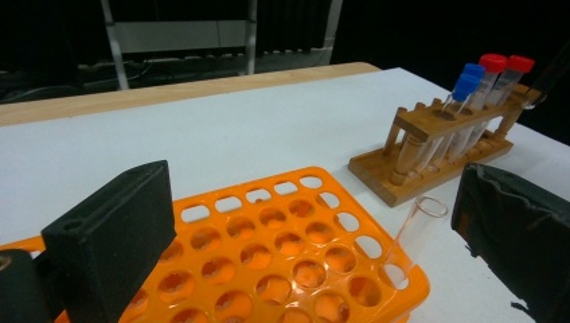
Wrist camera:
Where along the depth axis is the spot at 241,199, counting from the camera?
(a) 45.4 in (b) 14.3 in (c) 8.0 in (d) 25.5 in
c
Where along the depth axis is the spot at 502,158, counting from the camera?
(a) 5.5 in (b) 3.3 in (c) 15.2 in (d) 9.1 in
c
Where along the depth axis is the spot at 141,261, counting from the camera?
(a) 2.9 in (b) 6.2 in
a
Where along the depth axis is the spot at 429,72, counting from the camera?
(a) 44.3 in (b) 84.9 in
a
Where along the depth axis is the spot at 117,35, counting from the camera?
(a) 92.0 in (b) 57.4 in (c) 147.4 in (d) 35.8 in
b
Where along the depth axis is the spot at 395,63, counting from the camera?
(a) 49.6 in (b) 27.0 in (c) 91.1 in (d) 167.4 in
a
